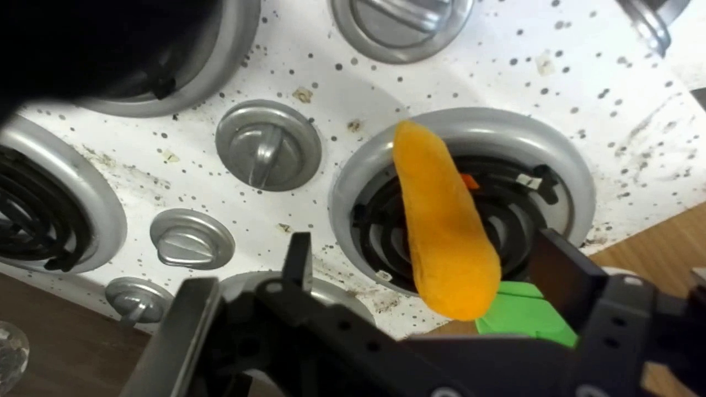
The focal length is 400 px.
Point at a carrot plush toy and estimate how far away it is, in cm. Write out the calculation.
Location: (447, 226)
Edges: (406, 226), (479, 214)
Span in pixels = √((479 - 406)² + (226 - 214)²) = 74 px
Physical span ≈ 2.9 cm
Distance = focal length × physical span / span in pixels = 400 × 2.9 / 74 = 15.7 cm
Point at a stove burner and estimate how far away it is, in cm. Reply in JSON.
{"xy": [345, 188], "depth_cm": 20.8}
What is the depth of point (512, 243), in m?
0.20
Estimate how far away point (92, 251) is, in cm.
26.1
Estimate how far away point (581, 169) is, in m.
0.18
